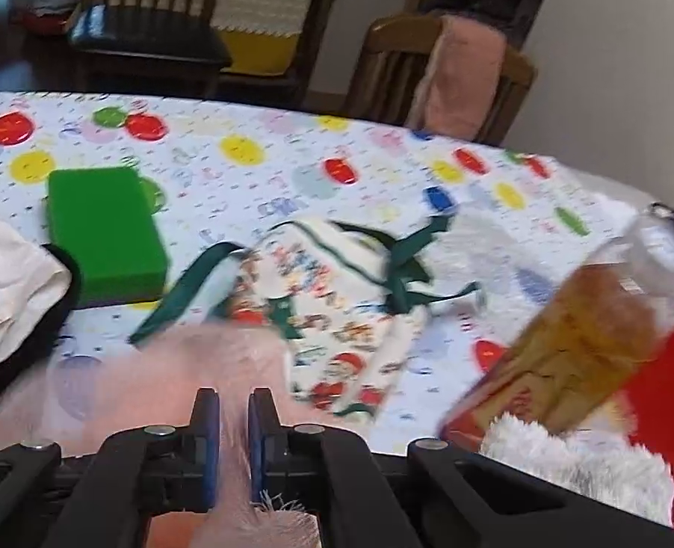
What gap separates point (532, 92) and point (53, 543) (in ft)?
4.145

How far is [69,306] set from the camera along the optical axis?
0.263 meters

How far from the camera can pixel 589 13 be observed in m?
0.968

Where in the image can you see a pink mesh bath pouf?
[132, 384]

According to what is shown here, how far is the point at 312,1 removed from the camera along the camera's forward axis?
6.000 ft

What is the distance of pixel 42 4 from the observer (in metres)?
1.878

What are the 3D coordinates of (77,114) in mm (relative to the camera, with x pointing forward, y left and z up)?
(457, 233, 147)

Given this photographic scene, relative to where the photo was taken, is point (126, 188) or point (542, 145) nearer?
point (126, 188)

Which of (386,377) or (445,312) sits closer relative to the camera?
(386,377)

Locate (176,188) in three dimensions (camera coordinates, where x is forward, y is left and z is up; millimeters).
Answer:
(426, 125, 68)

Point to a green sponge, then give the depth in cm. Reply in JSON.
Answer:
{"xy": [102, 235], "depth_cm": 32.6}

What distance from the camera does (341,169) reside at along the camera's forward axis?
20.70 inches

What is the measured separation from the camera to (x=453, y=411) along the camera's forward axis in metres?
0.333

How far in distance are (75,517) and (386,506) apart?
0.140 ft

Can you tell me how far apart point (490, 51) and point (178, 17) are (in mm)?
956

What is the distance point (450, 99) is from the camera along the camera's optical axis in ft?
3.614

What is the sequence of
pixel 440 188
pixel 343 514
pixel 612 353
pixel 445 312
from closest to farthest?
pixel 343 514 → pixel 612 353 → pixel 445 312 → pixel 440 188

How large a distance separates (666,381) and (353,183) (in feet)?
1.068

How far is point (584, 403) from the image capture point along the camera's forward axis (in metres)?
0.264
